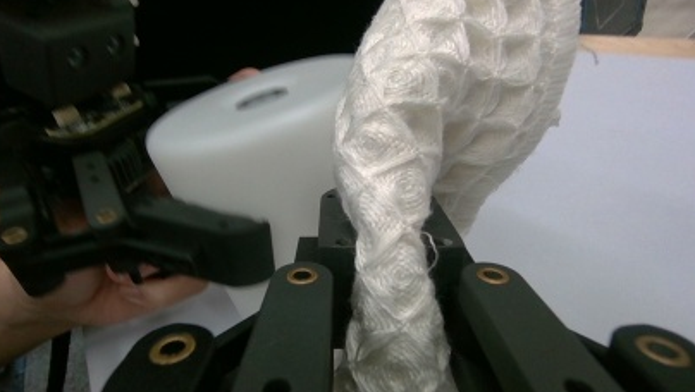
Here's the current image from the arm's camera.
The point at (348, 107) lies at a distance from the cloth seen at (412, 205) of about 2.5 centimeters.
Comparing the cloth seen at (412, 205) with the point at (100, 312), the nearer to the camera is the cloth seen at (412, 205).
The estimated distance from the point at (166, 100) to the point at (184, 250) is 10.3 centimeters.
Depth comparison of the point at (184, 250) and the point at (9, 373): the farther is the point at (9, 373).
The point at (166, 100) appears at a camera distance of 17.8 centimeters.
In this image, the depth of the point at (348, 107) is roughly 8.0 centimeters.
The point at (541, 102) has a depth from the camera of 9.2 centimeters.
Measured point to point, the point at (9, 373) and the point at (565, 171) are 159.0 centimeters apart.
